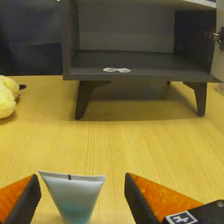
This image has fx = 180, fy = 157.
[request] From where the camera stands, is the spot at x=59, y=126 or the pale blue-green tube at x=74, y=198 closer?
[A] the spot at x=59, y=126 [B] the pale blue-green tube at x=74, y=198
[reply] B
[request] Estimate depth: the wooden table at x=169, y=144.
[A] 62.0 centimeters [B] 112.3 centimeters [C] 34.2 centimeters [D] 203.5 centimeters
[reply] C
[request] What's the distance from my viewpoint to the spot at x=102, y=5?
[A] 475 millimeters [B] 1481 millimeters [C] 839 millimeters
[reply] A
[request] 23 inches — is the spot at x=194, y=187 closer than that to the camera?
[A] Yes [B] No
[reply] A
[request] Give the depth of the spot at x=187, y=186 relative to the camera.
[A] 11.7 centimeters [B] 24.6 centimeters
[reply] B
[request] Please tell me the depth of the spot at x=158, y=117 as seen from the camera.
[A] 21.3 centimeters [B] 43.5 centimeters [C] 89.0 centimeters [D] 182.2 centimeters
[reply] B
